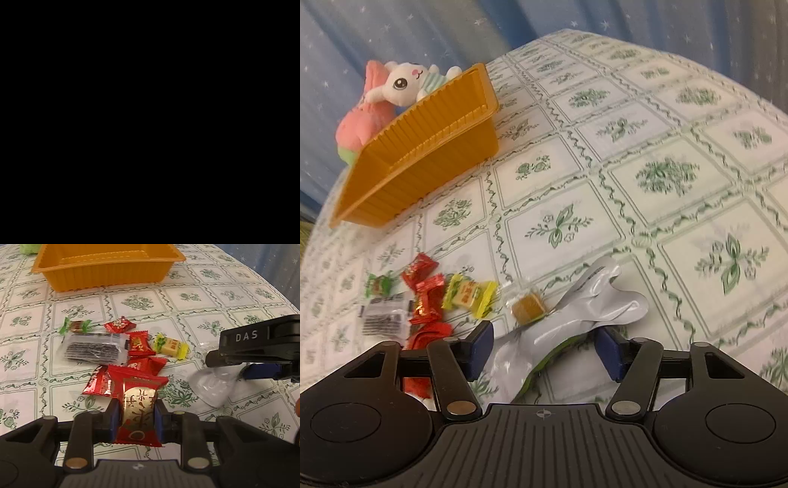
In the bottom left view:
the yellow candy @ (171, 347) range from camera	27.1 cm
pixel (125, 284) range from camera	37.6 cm
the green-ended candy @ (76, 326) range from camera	27.7 cm
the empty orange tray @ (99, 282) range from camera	35.1 cm
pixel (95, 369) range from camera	24.0 cm
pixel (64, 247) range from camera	41.3 cm
